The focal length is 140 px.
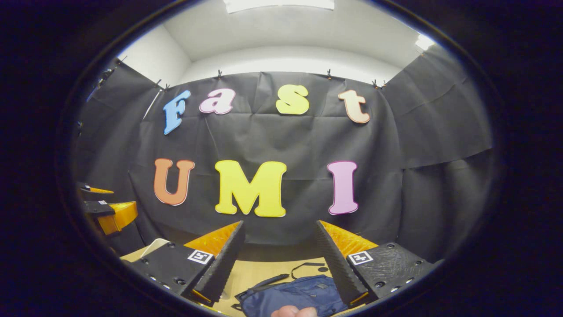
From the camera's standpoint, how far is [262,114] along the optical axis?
0.740 metres

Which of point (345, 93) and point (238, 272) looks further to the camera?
point (345, 93)

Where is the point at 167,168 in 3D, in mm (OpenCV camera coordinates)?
(-647, -22, 662)

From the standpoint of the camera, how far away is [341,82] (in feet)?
2.559

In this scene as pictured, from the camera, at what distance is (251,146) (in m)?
0.706

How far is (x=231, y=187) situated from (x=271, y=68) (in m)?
1.031

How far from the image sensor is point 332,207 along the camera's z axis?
64.8 cm

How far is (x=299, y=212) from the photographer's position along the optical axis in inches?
25.97

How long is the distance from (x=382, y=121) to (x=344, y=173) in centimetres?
51.1

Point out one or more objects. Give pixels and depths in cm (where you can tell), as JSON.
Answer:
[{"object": "table", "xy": [253, 270], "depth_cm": 60.4}, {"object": "dark blue schoolbag", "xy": [294, 297]}]

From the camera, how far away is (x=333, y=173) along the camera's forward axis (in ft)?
2.223

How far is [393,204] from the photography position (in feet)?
2.044

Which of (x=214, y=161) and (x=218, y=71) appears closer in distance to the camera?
(x=214, y=161)

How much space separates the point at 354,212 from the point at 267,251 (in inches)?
19.66

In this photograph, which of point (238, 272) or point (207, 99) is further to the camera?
point (207, 99)

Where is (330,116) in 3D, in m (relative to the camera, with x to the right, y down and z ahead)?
(0.296, -0.357, 0.728)

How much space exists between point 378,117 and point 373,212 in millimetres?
664

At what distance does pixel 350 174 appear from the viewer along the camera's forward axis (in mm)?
672
